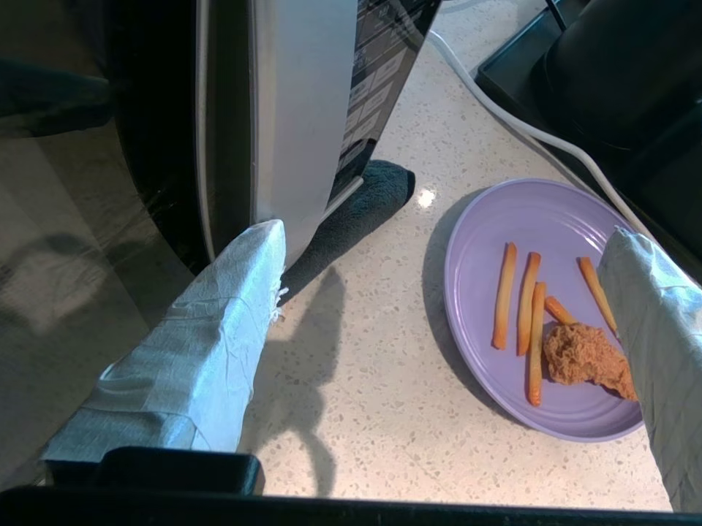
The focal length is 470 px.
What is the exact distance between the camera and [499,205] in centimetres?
36.6

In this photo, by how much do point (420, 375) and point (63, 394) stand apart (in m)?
0.20

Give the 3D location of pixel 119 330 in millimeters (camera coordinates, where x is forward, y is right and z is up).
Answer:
(256, -119, -35)

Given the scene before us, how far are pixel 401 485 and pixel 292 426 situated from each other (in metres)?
0.07

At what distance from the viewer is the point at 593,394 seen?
0.33 metres

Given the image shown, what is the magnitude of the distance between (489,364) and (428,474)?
86 millimetres

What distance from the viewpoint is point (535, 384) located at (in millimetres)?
317

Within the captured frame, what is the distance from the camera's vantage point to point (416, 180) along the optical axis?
37.5 centimetres

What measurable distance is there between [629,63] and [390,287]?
0.25m

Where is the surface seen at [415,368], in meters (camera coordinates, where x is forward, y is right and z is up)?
(0.314, 0.044, -0.071)

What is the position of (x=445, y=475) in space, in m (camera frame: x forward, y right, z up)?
(0.291, 0.060, -0.134)

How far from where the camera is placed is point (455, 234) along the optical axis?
0.33 metres

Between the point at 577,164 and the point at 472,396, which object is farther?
the point at 577,164

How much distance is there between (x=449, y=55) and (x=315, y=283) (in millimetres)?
263

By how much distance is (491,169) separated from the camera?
399 mm

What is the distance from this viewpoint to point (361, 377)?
11.96 inches

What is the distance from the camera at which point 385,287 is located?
1.091ft

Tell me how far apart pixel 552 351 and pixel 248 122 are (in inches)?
10.61

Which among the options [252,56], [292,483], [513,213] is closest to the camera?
[252,56]

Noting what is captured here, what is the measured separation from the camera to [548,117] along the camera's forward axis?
1.351 feet

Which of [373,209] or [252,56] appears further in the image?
[373,209]

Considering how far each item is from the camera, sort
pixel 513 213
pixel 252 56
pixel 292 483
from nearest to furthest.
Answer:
pixel 252 56 → pixel 292 483 → pixel 513 213

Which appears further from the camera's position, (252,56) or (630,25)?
(630,25)
